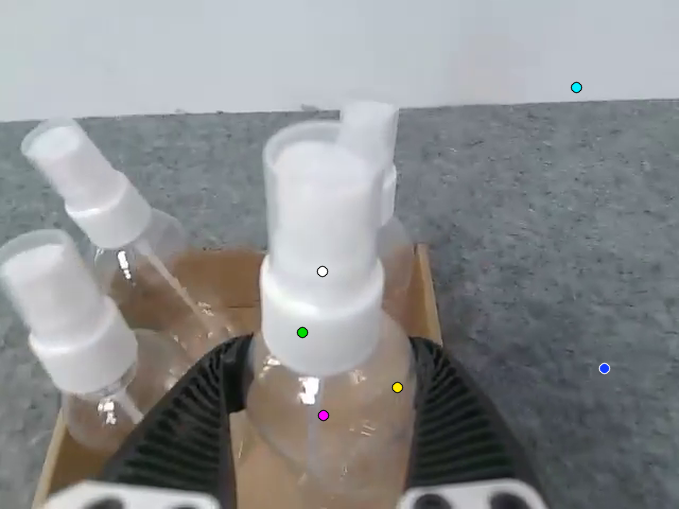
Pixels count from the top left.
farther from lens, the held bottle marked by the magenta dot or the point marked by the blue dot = The point marked by the blue dot.
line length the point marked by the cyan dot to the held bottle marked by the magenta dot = 36.0 cm.
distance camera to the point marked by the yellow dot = 10.1 cm.
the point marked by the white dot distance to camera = 8.8 cm.
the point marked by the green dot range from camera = 9.2 cm.
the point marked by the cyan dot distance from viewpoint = 36.7 cm.
